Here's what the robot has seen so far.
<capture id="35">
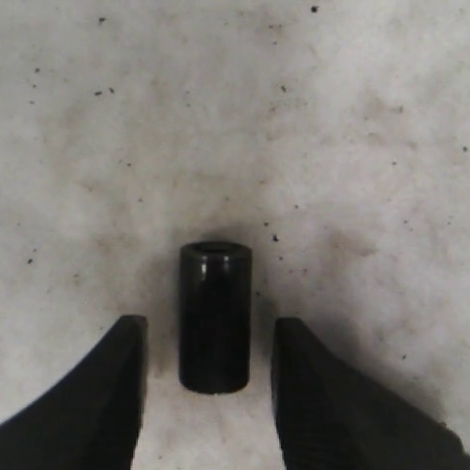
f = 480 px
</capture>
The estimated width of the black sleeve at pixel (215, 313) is 0.02m.
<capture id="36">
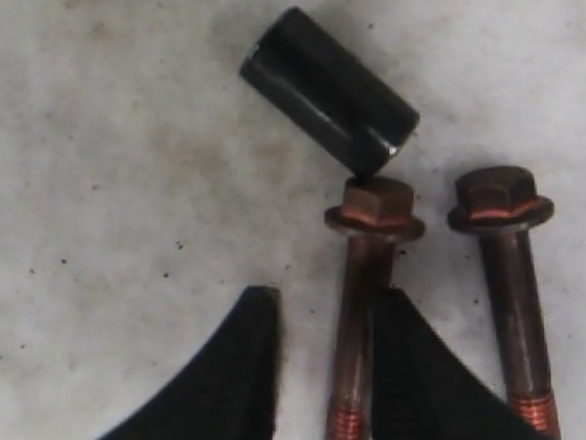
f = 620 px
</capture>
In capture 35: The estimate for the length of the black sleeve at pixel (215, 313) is 0.04m.
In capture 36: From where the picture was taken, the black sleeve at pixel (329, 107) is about 0.12m away.
